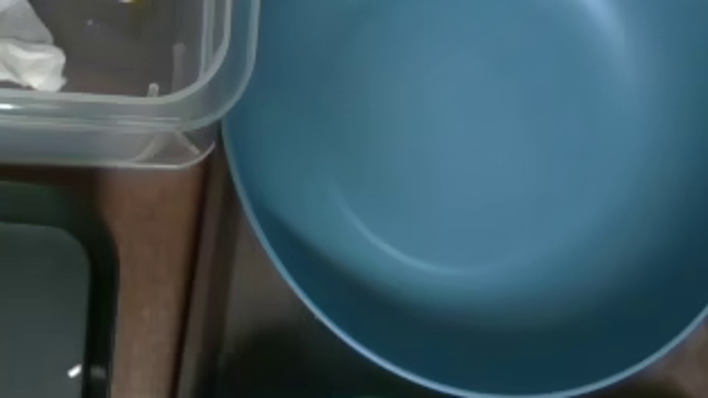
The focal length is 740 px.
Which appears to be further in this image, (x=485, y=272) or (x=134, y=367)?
(x=485, y=272)

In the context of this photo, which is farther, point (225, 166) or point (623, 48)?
point (623, 48)

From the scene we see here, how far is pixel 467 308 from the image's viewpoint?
29.0 centimetres

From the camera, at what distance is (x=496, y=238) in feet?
0.988

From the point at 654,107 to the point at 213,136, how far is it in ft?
0.579

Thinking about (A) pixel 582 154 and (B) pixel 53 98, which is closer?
(B) pixel 53 98

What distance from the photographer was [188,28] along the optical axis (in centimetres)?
25.9

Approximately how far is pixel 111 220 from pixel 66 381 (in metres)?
0.059

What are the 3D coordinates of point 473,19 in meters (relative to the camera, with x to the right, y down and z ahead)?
(0.047, -0.071, 0.307)

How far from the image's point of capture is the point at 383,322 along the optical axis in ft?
0.862

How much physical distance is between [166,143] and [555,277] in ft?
0.526

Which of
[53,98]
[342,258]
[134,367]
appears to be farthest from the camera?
[342,258]

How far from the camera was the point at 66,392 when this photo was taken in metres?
0.244

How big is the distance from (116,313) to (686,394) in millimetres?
237

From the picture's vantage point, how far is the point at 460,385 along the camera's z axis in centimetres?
24.1

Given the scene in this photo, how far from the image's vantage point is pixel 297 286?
22.6 centimetres

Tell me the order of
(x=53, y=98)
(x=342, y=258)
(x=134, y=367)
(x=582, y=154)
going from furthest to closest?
(x=582, y=154), (x=342, y=258), (x=134, y=367), (x=53, y=98)

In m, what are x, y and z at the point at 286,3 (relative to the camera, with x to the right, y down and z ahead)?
(-0.025, -0.069, 0.264)

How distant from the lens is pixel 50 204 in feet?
0.814

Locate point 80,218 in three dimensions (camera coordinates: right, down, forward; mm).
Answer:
(-97, 7, 251)

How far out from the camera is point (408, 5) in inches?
11.83

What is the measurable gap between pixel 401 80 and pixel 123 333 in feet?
0.472

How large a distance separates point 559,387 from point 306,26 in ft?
0.515
